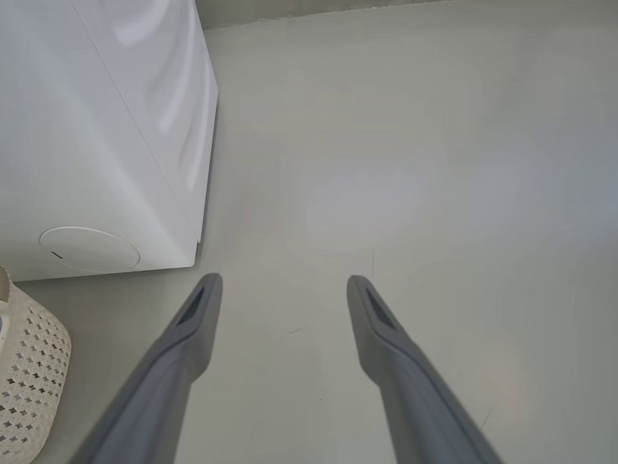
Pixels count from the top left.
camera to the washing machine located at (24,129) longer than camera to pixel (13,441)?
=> No.
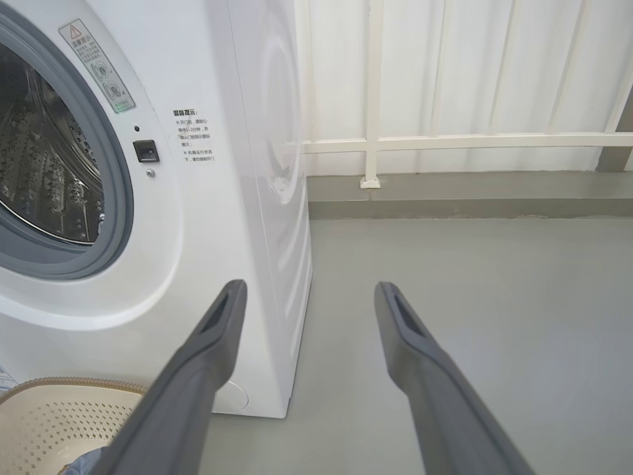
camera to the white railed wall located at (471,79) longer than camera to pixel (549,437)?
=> Yes.
